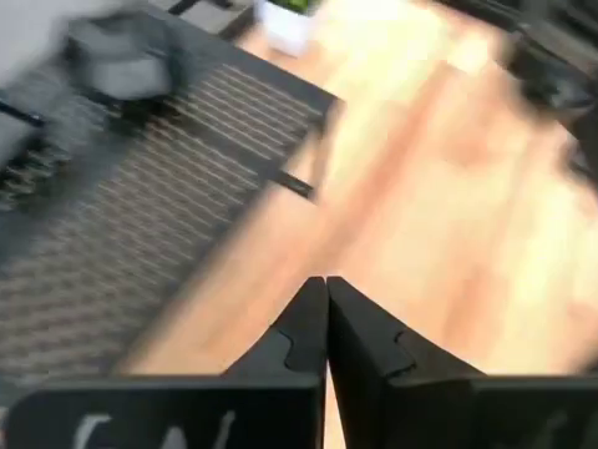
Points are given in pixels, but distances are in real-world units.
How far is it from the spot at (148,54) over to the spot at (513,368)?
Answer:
It's about 0.397 metres.
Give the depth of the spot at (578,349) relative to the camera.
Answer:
0.367 metres from the camera.
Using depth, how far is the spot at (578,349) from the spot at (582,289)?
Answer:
0.061 metres or so.
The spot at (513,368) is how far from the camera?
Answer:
Close to 0.355 metres.
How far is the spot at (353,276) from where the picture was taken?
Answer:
Somewhere near 0.386 metres.
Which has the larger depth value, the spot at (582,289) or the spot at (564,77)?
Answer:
The spot at (582,289) is farther.
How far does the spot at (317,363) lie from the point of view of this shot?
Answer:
That's 0.062 metres.
